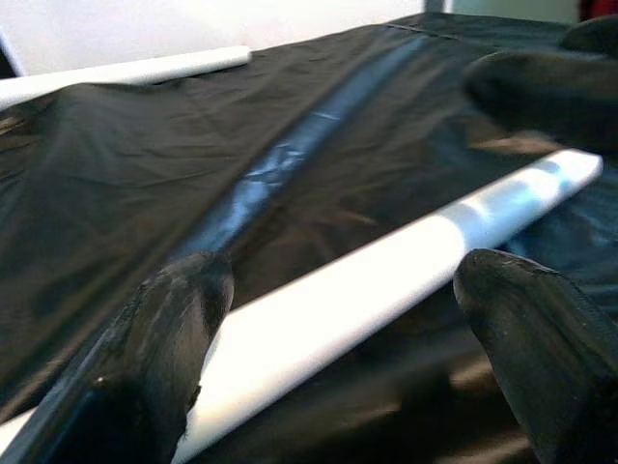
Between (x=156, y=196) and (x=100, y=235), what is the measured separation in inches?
1.90

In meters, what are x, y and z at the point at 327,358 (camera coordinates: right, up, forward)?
(0.005, -0.044, 0.139)

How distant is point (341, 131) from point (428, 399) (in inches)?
9.88

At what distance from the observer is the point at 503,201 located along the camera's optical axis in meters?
0.193

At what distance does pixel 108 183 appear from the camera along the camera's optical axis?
0.284 m

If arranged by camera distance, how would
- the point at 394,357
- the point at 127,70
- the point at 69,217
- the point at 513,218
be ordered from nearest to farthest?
the point at 394,357 < the point at 513,218 < the point at 69,217 < the point at 127,70

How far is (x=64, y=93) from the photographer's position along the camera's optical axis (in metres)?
0.445

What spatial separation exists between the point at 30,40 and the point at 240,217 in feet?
1.789

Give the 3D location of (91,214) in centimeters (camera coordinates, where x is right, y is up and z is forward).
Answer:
(-14.1, 1.2, 24.9)

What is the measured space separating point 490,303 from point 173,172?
0.260 metres

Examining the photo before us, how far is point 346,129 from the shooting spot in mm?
344

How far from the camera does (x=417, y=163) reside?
11.10 inches

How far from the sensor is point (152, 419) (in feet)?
0.207

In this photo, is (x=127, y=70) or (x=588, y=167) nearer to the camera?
(x=588, y=167)

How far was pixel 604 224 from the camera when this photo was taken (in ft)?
0.686

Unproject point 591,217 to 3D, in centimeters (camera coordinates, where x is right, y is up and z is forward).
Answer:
(15.3, 0.8, 21.4)

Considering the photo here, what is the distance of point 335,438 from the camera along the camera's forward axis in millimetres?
127

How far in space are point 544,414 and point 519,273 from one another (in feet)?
0.085

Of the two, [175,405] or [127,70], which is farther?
[127,70]

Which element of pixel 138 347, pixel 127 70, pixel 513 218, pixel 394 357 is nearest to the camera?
pixel 138 347

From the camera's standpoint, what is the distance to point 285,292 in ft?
0.494

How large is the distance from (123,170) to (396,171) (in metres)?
0.207

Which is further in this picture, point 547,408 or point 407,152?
point 407,152
